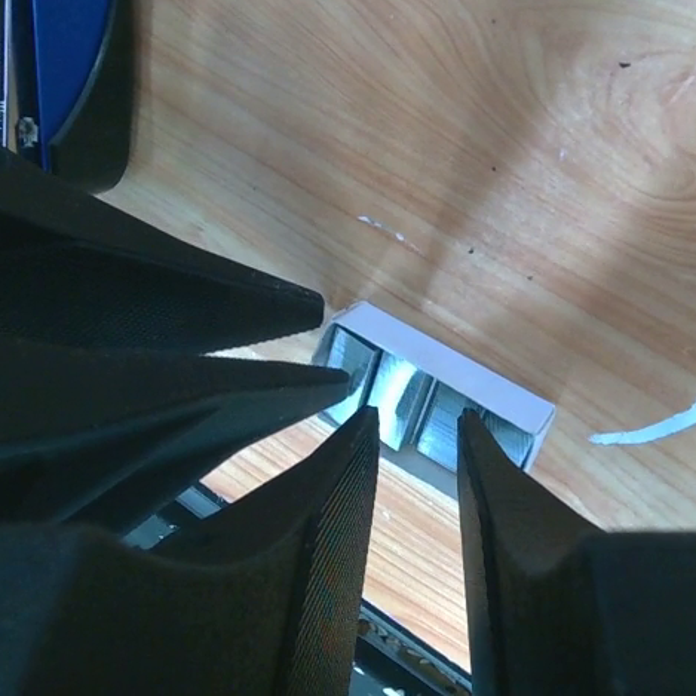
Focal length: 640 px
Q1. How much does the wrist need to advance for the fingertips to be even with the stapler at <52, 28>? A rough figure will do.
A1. 6 centimeters

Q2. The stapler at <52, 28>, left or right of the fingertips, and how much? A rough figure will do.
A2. left 8 centimeters

